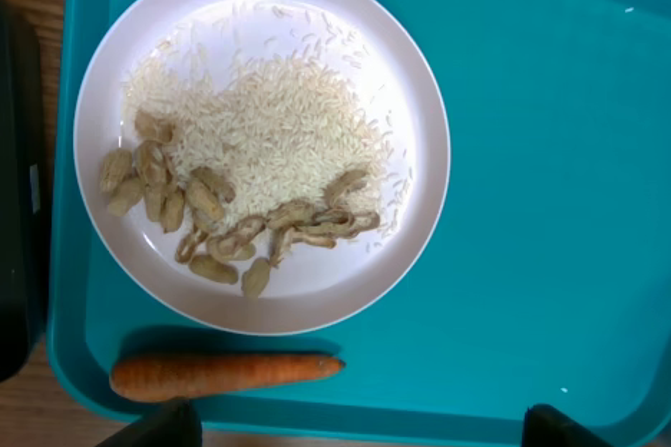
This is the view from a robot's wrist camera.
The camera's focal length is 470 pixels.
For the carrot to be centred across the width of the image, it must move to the right.
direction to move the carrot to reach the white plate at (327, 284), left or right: right
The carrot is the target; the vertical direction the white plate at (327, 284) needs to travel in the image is down.
